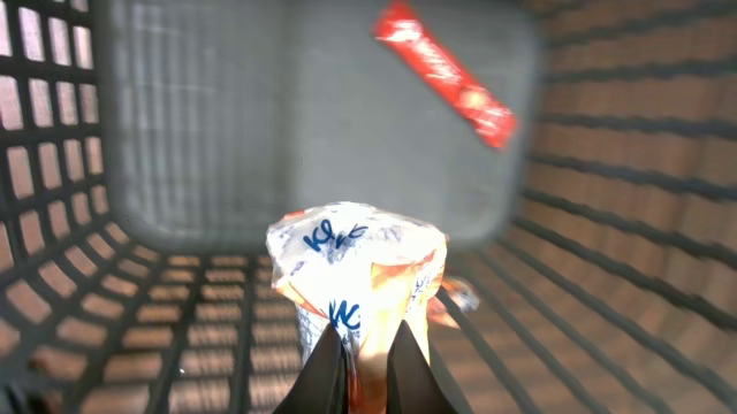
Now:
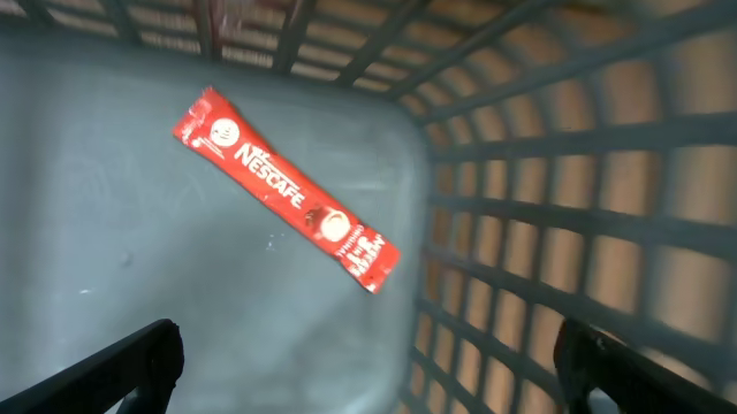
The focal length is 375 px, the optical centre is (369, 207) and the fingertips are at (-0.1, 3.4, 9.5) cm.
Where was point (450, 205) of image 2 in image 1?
[557, 82]
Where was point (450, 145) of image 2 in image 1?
[558, 34]
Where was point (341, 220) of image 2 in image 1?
[478, 95]
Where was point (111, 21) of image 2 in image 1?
out of view
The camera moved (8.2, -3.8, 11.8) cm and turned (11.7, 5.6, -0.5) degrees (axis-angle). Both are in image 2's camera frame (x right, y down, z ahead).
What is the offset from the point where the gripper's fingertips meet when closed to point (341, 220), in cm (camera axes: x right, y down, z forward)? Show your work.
In image 1: (478, 95)
Lens distortion: small
Without the rotation = (478, 95) rotated by (-11.7, -5.6, 0.5) degrees = (436, 177)
Shift in x = 436 - 341 = 95 px
Pixels from centre = 436 - 369 = 67 px
Depth = (focal length * move right - pixels from centre * move ahead) / shift = (375 * 8.2 - 67 * 11.8) / 95 = (3075 - 790.6) / 95 = 2284.4 / 95 = 24.0 cm
Right of the camera = (x - centre x) * depth / focal length = (341 - 369) * 24.0 / 375 = -1.8 cm
Down from the camera = (y - centre y) * depth / focal length = (220 - 207) * 24.0 / 375 = 0.8 cm
From the fingertips = (right, down, depth) - fingertips = (-1.8, 0.8, 24.0) - (-0.1, 3.4, 9.5) = (-1.7, -2.6, 14.5) cm
Would closing now pinch that exact spot? no
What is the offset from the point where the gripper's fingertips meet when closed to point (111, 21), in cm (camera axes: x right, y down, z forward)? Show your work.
In image 1: out of view, so can't triangulate
Depth by eye ≈ 16.7 cm
Right of the camera ≈ -11.7 cm
Down from the camera ≈ -8.4 cm
From the fingertips = (right, down, depth) - fingertips = (-11.7, -8.4, 16.7) - (-0.1, 3.4, 9.5) = (-11.6, -11.8, 7.2) cm
Would closing now pinch that exact spot? no
